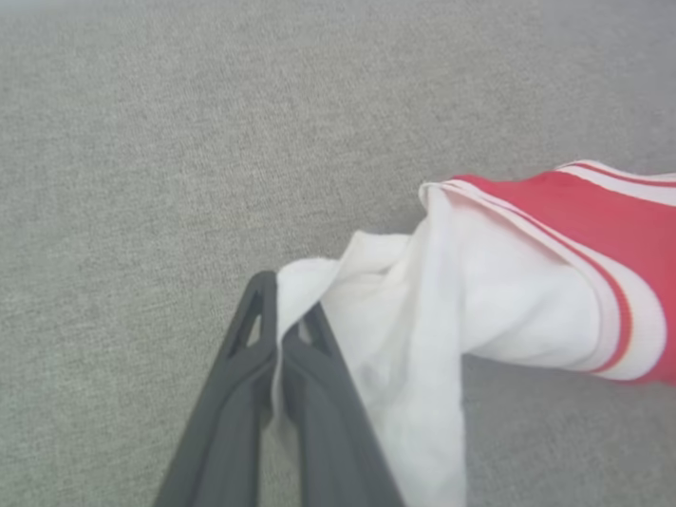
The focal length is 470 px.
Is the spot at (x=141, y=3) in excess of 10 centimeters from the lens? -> Yes.
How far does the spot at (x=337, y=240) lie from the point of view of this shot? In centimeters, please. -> The camera is 21.4 centimeters from the spot at (x=337, y=240).
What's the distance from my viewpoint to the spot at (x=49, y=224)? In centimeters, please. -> Maybe 20.2 centimeters.
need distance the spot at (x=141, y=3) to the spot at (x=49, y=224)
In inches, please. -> Roughly 6.6 inches in a straight line.
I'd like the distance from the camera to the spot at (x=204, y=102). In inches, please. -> That's 9.6 inches.
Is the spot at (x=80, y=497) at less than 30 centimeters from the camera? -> Yes.
